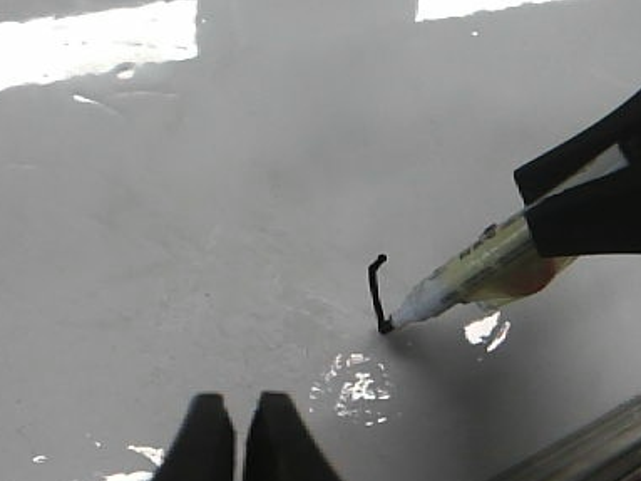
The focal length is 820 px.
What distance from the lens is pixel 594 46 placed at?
1.597 ft

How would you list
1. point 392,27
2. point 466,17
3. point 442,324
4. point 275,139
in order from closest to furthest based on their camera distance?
1. point 275,139
2. point 442,324
3. point 392,27
4. point 466,17

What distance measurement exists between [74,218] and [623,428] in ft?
0.926

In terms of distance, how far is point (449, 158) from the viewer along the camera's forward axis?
40.6 centimetres

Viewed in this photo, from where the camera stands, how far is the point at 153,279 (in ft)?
1.008

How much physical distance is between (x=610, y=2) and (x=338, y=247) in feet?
0.855

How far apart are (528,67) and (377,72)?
0.336 ft

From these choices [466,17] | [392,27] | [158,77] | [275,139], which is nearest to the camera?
[158,77]

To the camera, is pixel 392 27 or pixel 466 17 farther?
pixel 466 17

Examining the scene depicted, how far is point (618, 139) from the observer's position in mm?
300

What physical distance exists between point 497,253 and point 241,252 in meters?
0.098

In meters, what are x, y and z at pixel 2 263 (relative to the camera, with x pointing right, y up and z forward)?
(-0.110, -0.008, 0.278)

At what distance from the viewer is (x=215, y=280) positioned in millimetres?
321

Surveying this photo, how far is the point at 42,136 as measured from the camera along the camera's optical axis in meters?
0.296

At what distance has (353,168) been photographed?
37.3cm

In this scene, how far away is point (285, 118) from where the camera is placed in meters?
0.359

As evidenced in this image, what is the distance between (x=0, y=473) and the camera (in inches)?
10.34

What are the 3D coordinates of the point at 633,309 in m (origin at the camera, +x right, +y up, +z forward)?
(0.161, -0.035, 0.450)

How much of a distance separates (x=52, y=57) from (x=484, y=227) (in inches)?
8.52

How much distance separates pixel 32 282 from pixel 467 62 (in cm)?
25.2

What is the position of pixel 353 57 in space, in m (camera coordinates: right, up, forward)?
(0.016, 0.086, 0.389)

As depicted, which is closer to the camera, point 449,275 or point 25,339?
point 25,339

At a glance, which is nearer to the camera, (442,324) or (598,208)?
(598,208)
